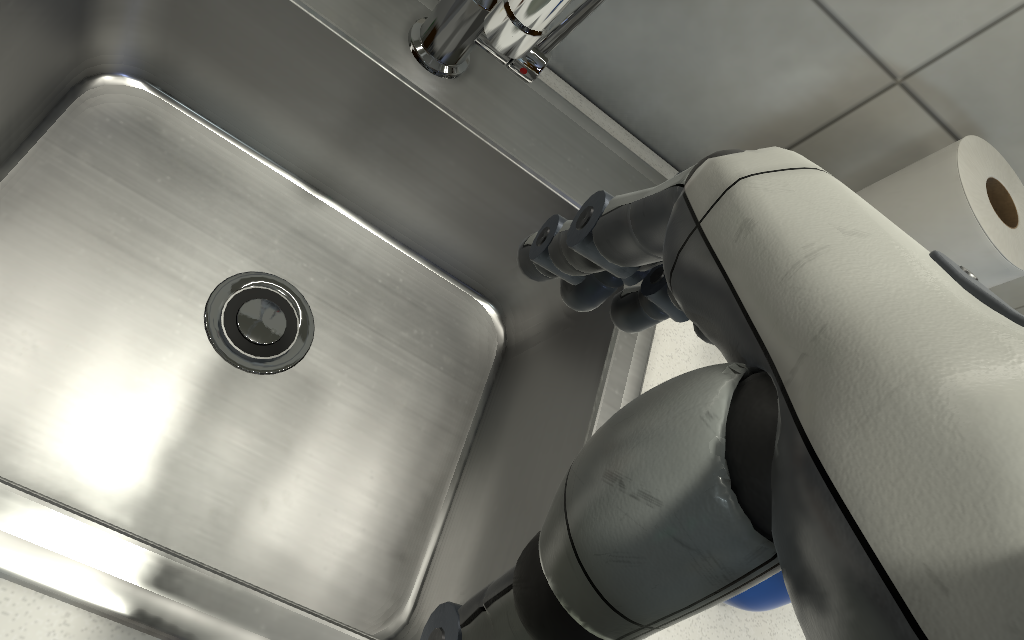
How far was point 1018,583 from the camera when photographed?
64 millimetres

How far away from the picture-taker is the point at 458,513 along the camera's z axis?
26.06 inches

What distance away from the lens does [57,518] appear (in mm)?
374

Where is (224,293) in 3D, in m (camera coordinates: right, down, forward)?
(-0.237, -0.022, 0.633)

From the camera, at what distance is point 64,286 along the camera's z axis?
1.870ft

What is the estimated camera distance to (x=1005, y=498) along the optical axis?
6.8cm

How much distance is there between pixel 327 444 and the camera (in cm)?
64.0

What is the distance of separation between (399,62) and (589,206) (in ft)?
1.498

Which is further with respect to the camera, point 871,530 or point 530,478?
point 530,478

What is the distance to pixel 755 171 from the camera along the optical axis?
12.4cm

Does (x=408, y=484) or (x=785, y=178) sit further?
(x=408, y=484)

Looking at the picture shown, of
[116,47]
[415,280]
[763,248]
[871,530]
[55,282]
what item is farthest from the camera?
[415,280]

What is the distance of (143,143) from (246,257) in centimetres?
12.4

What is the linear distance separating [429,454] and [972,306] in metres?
0.624

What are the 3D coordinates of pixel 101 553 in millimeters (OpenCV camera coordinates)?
(-202, 115, 379)

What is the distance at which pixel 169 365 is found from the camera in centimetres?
59.2

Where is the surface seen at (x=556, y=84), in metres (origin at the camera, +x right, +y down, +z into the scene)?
(0.040, -0.211, 0.689)

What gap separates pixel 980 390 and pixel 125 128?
2.261 feet

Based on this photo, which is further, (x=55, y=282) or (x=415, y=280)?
(x=415, y=280)

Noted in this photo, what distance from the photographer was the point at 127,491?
21.57 inches

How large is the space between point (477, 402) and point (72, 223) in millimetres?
370

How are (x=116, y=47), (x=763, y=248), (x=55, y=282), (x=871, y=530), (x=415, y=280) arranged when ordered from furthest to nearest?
(x=415, y=280) > (x=116, y=47) > (x=55, y=282) > (x=763, y=248) > (x=871, y=530)

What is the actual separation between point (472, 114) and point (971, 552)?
0.584 m
